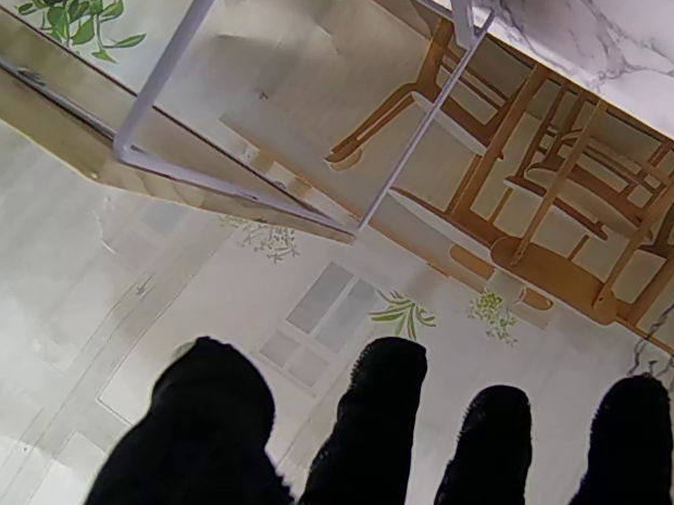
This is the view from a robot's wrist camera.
Find the depth of point x=313, y=291. [millimetres] Reply in plain English. Maybe 738 mm.
So how far away from us is point x=491, y=198 in this picture? [millimetres] Reply in plain English. I'd say 759 mm.
What's the distance from my viewpoint to point x=194, y=274? [millimetres] Reply in plain English. Approximately 758 mm.
When you look at this picture and think about how far things are from the camera, which would you say is nearer, point x=383, y=105 or point x=594, y=345? Reply in plain English. That would be point x=594, y=345.
what depth is point x=174, y=292 at
[millimetres] Reply in plain English. Somewhere near 753 mm.
